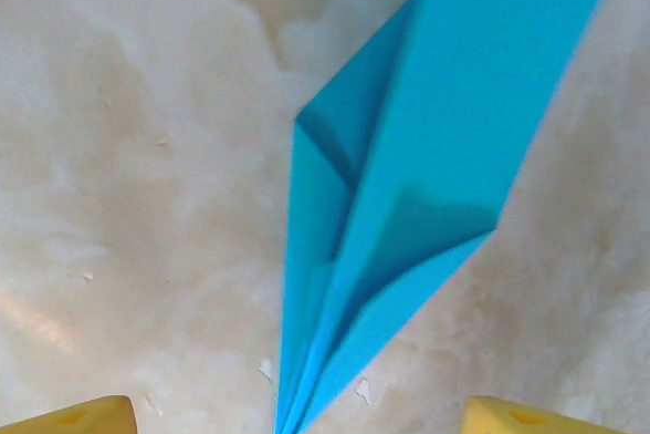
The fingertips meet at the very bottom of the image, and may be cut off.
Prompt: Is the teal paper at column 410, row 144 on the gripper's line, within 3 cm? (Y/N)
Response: N

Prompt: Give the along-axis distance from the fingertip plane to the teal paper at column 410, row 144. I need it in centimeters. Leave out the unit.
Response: 8.0

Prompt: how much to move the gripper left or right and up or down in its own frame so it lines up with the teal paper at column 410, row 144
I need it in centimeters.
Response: right: 3.8, up: 4.2

